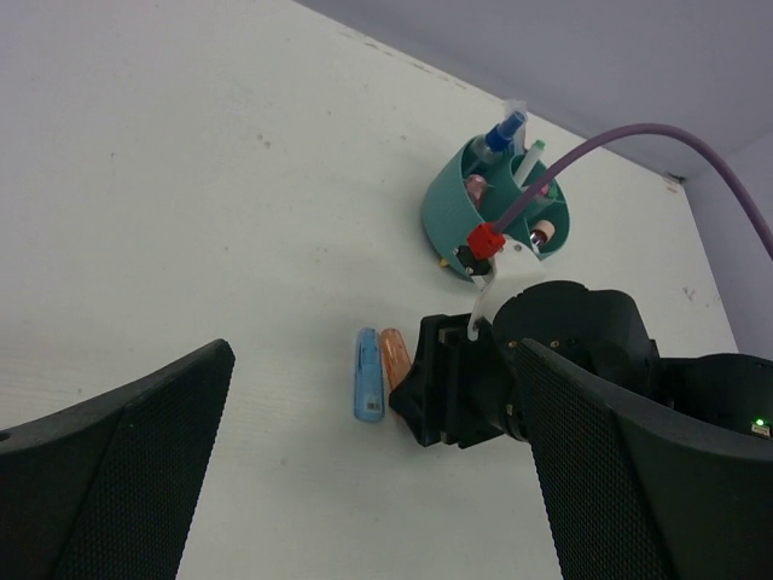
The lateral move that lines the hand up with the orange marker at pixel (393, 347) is 0.9 centimeters right.
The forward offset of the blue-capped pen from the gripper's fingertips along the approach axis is 14.6 centimeters.
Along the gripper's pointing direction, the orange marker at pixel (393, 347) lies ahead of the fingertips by 17.9 centimeters.
